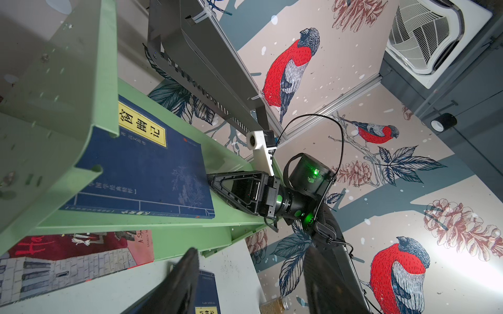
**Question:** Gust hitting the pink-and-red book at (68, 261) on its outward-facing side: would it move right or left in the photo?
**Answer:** right

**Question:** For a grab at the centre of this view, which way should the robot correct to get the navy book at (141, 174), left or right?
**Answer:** left

